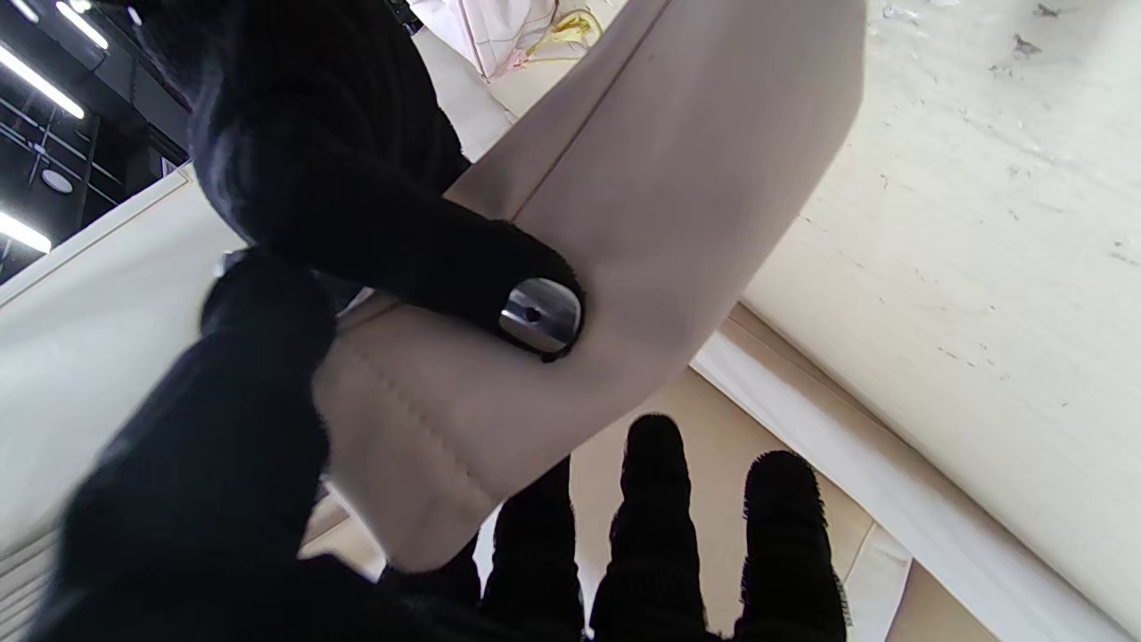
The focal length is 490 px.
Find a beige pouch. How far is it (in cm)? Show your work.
Location: (655, 170)
Opposite edges: (491, 150), (698, 347)
Apparent size = sqrt((698 - 491)^2 + (347 - 150)^2) = 286 px
True size: about 7.1 cm
Depth = focal length * true size / apparent size = 490 * 7.1 / 286 = 12.2 cm
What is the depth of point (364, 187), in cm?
9.1
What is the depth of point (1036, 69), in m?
0.172
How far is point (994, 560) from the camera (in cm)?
35.5
